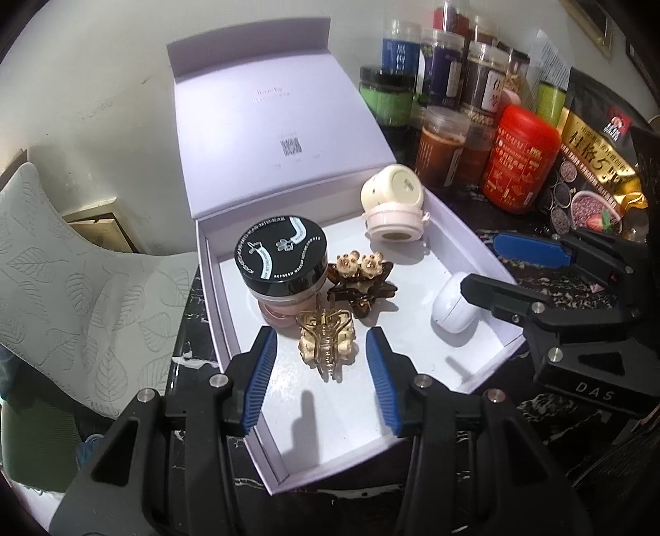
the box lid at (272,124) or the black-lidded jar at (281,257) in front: The black-lidded jar
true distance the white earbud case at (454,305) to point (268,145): 227 mm
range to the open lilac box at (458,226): 212 mm
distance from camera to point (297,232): 188 mm
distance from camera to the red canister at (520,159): 245 mm
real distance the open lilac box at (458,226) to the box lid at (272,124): 217 mm
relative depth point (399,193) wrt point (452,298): 52 mm
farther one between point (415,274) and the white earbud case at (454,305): Point (415,274)
